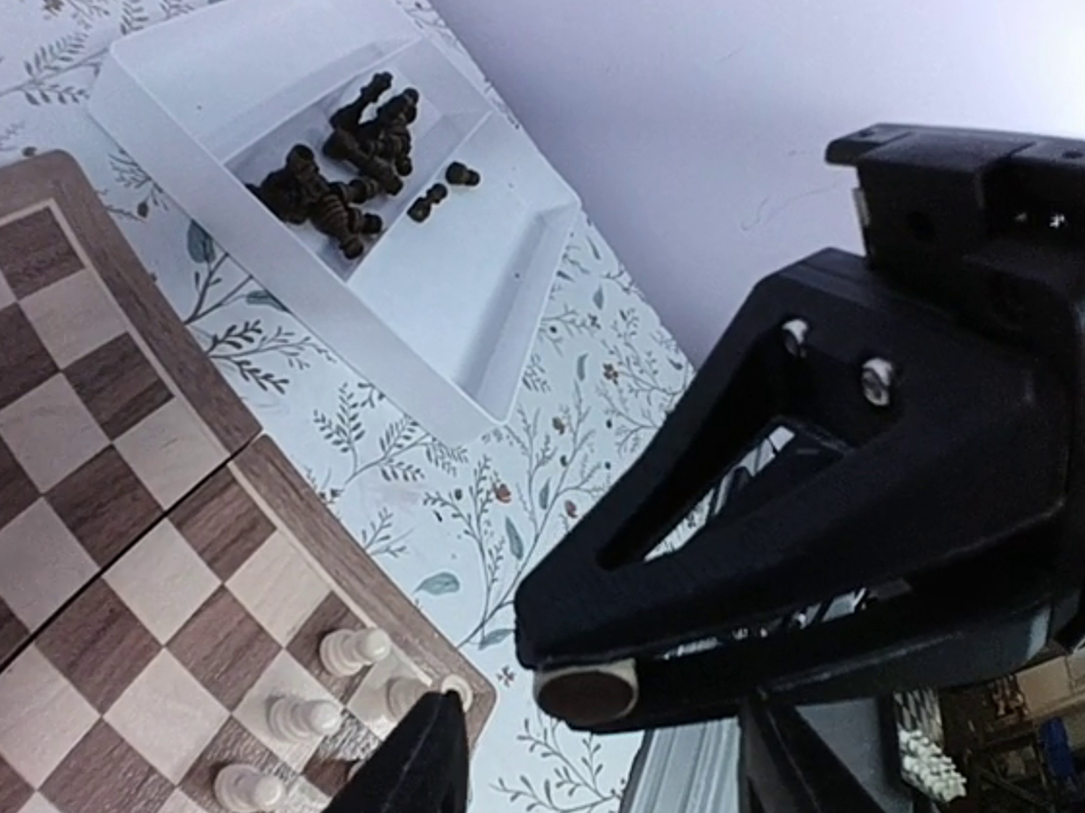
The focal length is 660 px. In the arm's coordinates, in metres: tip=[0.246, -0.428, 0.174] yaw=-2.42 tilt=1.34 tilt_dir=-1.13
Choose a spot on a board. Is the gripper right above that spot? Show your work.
Board: pixel (144, 692)
Where the gripper would land: (602, 720)
Offset right in the picture ~ -0.037 m
Offset up in the picture ~ 0.010 m
Picture right, in the arm's axes = (cos(yaw), sin(yaw)) = (cos(-2.42), sin(-2.42)) = (-0.751, -0.661)
Picture up, in the arm's axes = (-sin(yaw), cos(yaw)) = (0.661, -0.751)
Move = offset right * picture right + offset up * picture up = -0.037 * (-0.751, -0.661) + 0.010 * (0.661, -0.751) = (0.034, 0.017) m
Goal = tip + move = (0.246, -0.428) + (0.034, 0.017) = (0.280, -0.411) m
Length of the move = sqrt(0.034**2 + 0.017**2) = 0.038 m
Lined up (within 0.02 m)? 0.038 >= 0.02, so no
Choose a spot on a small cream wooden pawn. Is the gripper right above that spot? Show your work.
Small cream wooden pawn: pixel (349, 649)
Where the gripper would land: (602, 720)
Offset right in the picture ~ 0.020 m, after correcting for the viewing angle (in raw pixels, the point is left of the landing spot)
Offset up in the picture ~ 0.046 m
Picture right, in the arm's axes = (cos(yaw), sin(yaw)) = (cos(-2.42), sin(-2.42)) = (-0.751, -0.661)
Picture up, in the arm's axes = (-sin(yaw), cos(yaw)) = (0.661, -0.751)
Move = offset right * picture right + offset up * picture up = 0.020 * (-0.751, -0.661) + 0.046 * (0.661, -0.751) = (0.015, -0.048) m
Goal = tip + move = (0.246, -0.428) + (0.015, -0.048) = (0.261, -0.476) m
Length of the move = sqrt(0.015**2 + (-0.048)**2) = 0.050 m
Lined up (within 0.02 m)? 0.050 >= 0.02, so no
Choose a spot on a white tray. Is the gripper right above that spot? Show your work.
White tray: pixel (208, 95)
Where the gripper would land: (602, 720)
Offset right in the picture ~ -0.140 m
Offset up in the picture ~ 0.282 m
Picture right, in the arm's axes = (cos(yaw), sin(yaw)) = (cos(-2.42), sin(-2.42)) = (-0.751, -0.661)
Picture up, in the arm's axes = (-sin(yaw), cos(yaw)) = (0.661, -0.751)
Move = offset right * picture right + offset up * picture up = -0.140 * (-0.751, -0.661) + 0.282 * (0.661, -0.751) = (0.292, -0.119) m
Goal = tip + move = (0.246, -0.428) + (0.292, -0.119) = (0.538, -0.547) m
Length of the move = sqrt(0.292**2 + (-0.119)**2) = 0.315 m
Lined up (within 0.02 m)? 0.315 >= 0.02, so no
